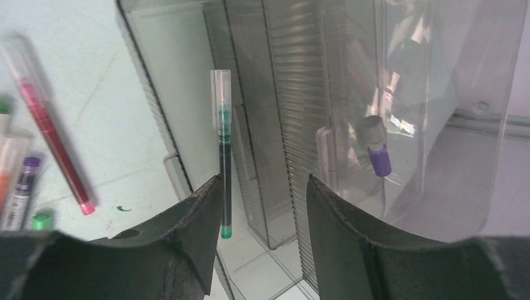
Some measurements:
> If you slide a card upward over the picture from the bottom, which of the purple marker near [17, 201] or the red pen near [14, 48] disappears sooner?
the purple marker
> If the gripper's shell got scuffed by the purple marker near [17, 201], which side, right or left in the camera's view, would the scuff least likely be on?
right
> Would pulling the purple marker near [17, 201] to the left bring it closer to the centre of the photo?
no
